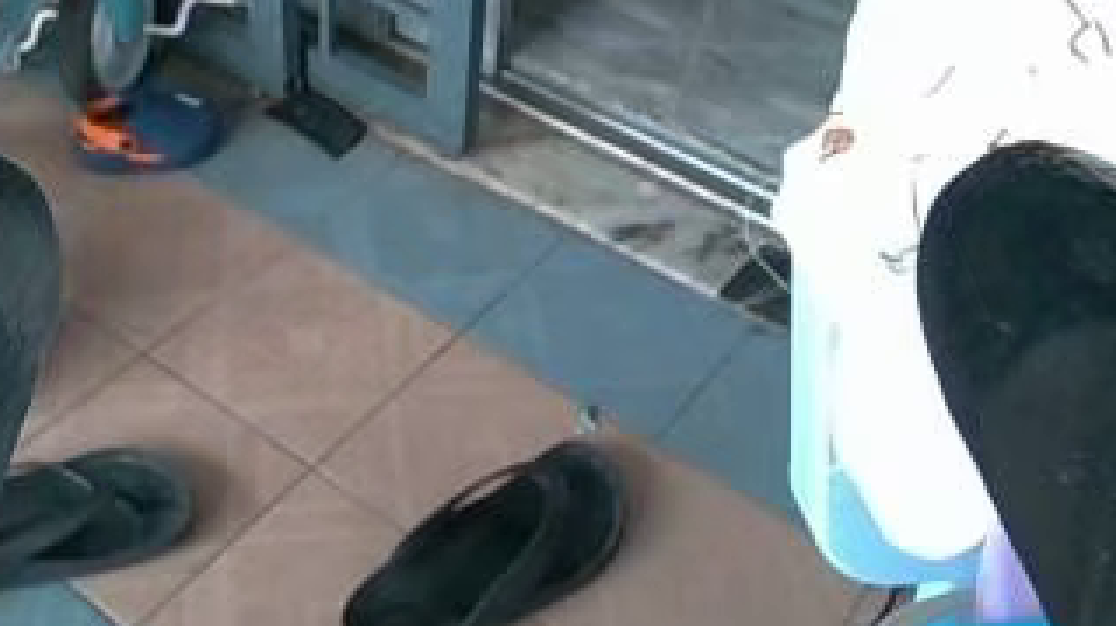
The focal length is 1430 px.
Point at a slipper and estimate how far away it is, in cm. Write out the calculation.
Location: (530, 529)
Edge pixels: (455, 502), (517, 619)
Size in the image = √((517 - 455)² + (619 - 502)²) = 132 px
Real size ≈ 8.9 cm
Distance = focal length · real size / size in the image = 1430 · 8.9 / 132 = 96.4 cm
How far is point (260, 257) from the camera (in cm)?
123.7
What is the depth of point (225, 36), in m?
1.40
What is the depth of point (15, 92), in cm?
140.0
